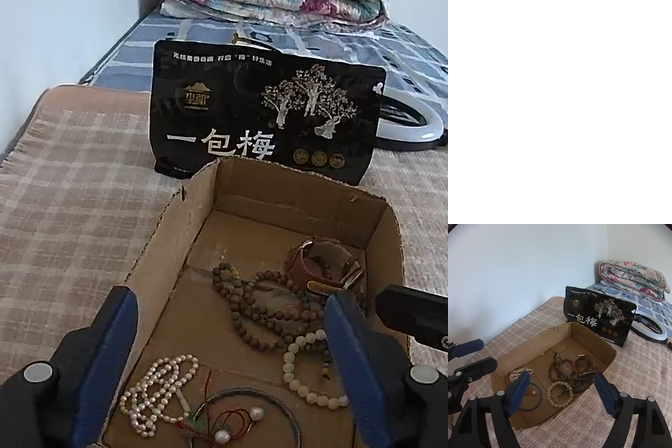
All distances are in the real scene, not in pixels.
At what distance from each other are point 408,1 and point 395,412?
1.802m

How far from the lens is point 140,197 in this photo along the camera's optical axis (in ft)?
1.282

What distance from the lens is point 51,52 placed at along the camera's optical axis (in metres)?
0.523

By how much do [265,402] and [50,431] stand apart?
201mm

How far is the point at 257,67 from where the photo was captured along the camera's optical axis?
0.356 meters

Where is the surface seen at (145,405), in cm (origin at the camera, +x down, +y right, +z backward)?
(11.4, -4.9, -22.5)

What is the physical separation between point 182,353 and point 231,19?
1.029 meters

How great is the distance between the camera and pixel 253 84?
36.7 cm

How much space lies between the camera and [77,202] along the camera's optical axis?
14.80 inches

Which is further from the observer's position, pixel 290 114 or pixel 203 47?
pixel 290 114

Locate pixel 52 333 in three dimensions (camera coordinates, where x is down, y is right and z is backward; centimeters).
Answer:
(8.2, -12.6, -26.4)

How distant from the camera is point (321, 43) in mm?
955

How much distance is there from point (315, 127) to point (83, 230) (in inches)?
9.87

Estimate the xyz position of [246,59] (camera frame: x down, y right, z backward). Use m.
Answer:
(-0.157, 0.022, -0.353)

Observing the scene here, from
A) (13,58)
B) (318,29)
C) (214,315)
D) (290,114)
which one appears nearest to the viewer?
(214,315)

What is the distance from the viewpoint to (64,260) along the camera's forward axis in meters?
0.319

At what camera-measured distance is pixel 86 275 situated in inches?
12.14

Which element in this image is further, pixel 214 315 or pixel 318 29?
pixel 318 29

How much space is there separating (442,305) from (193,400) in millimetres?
171

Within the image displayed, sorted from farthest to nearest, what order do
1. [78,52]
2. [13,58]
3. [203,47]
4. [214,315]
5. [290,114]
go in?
[78,52]
[13,58]
[290,114]
[203,47]
[214,315]

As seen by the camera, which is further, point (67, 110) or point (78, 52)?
point (78, 52)

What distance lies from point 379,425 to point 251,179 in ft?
0.963

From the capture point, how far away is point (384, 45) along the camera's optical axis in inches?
42.33
